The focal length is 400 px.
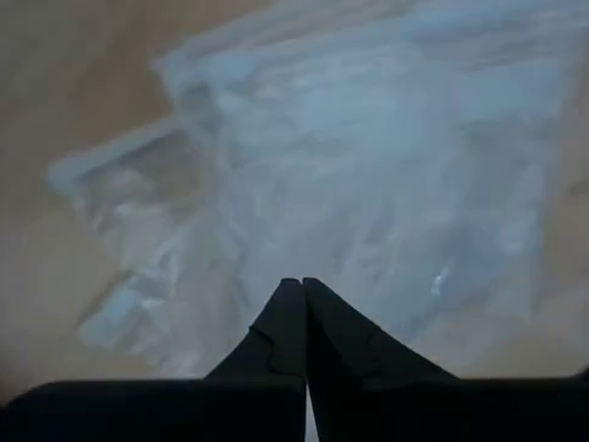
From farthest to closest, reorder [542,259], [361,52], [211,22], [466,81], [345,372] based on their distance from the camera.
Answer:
1. [542,259]
2. [466,81]
3. [361,52]
4. [211,22]
5. [345,372]

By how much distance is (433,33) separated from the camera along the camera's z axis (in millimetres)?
149

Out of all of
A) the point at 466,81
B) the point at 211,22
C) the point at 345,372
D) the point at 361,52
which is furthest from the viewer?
the point at 466,81

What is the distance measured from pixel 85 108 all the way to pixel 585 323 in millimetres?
362

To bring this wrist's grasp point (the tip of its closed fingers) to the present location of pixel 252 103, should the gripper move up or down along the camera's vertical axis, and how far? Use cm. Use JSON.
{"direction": "up", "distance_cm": 6.0}

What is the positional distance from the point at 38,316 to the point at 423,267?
6.74 inches

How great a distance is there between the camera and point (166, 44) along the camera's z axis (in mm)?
116

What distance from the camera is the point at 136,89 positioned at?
0.385 feet

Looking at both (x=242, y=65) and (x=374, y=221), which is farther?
(x=374, y=221)

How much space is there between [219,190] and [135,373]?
88 millimetres

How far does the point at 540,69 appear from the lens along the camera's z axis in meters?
0.179

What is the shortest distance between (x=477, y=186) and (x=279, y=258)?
10.3 centimetres

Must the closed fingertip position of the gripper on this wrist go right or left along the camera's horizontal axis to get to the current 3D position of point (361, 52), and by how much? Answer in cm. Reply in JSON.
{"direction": "right", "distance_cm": 2.1}

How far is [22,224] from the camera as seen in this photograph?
0.120 metres

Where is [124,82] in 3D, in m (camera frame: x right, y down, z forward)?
(-0.051, -0.041, 0.116)

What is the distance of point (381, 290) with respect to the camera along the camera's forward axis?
0.199 metres

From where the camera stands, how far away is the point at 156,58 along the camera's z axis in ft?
0.381

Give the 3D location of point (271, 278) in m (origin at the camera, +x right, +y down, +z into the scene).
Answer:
(-0.010, 0.024, 0.169)

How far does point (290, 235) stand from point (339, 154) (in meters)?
0.037

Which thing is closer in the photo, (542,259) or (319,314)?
(319,314)

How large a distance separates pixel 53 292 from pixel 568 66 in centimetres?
23.4

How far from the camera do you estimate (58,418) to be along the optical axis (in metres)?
0.034

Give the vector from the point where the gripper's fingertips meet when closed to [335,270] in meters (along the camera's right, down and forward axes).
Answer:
(0.016, 0.002, 0.071)

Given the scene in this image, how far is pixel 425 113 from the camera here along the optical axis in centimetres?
16.2

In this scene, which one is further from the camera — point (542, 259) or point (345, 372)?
point (542, 259)

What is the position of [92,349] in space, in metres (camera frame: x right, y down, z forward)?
(-0.079, 0.050, 0.149)

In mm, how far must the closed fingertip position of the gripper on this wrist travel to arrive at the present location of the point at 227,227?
52
